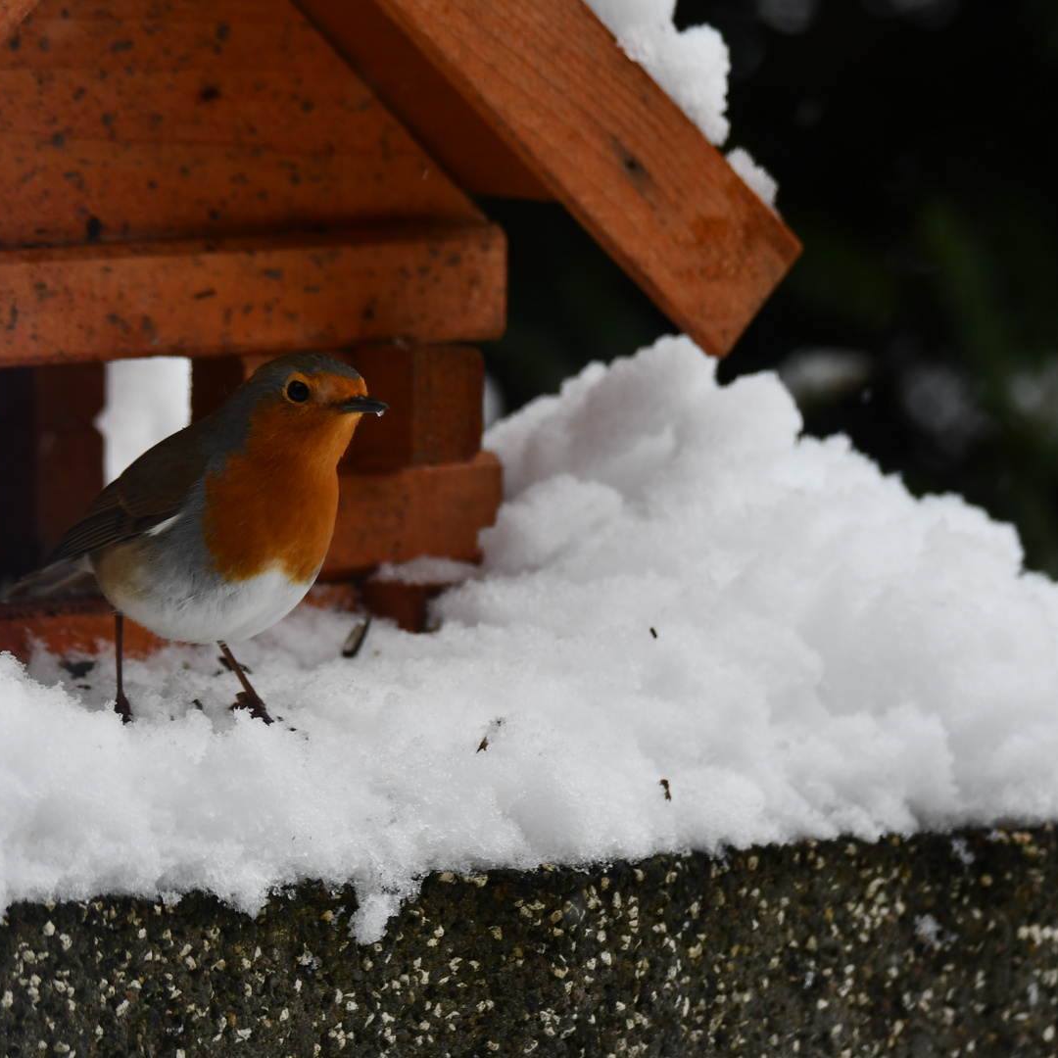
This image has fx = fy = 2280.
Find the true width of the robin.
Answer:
Somewhere near 2.5 inches.
